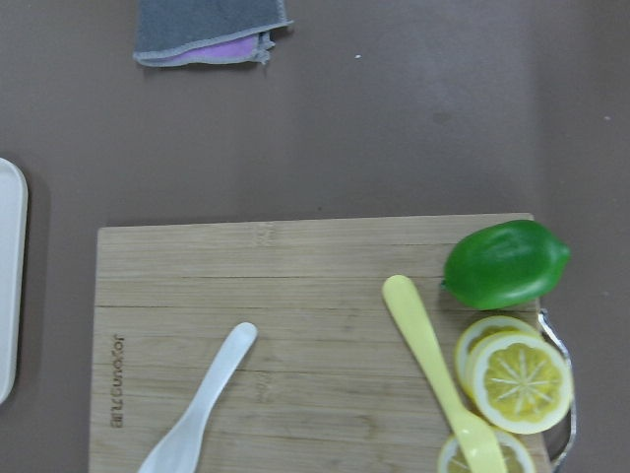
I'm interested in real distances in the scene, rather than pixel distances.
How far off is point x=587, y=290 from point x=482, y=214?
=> 0.084 m
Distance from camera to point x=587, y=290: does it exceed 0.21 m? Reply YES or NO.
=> YES
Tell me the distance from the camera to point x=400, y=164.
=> 0.342 m
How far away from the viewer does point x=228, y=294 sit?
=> 0.347 m
